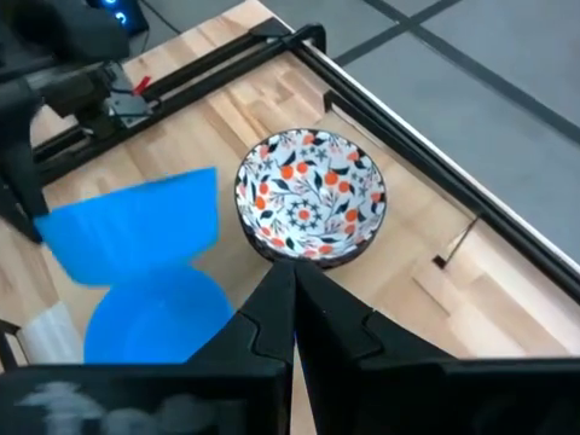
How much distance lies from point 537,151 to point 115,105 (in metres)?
1.641

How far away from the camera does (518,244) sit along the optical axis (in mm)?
522

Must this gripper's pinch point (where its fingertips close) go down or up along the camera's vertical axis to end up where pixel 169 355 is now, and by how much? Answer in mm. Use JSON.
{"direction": "down", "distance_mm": 98}

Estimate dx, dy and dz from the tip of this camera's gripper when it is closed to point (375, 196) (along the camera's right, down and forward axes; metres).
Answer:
(0.066, -0.036, 0.219)

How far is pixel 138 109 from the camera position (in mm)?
652

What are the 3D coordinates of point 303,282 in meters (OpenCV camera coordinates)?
(0.003, 0.015, 0.091)

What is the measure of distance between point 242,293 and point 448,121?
164.4 centimetres

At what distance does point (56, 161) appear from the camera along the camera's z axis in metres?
0.622

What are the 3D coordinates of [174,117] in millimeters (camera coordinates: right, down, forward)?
(-203, -175, 675)

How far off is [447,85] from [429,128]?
0.281 meters

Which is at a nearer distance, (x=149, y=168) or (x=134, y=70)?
(x=149, y=168)

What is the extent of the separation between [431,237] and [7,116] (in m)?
0.343

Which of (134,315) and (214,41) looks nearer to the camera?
(134,315)

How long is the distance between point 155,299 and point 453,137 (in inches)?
64.86

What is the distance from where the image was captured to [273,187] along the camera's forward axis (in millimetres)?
357

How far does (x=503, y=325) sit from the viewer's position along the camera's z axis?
0.480 metres

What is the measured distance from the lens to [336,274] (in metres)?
0.368

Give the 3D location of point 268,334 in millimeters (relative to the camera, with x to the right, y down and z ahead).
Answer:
(-4, 20, 66)

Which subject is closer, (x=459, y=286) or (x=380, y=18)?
(x=459, y=286)

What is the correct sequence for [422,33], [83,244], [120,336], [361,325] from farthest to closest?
[422,33]
[120,336]
[83,244]
[361,325]

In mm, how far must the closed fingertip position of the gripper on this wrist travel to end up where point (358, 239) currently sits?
206

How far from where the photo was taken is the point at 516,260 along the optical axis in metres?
0.519

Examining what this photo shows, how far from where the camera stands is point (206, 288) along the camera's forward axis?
0.321 meters

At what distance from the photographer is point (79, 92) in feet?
1.744

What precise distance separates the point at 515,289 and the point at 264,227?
13.82 inches

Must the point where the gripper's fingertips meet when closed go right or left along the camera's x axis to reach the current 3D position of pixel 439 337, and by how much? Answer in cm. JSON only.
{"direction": "right", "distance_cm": 17.3}

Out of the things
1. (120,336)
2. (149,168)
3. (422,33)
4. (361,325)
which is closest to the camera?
(361,325)
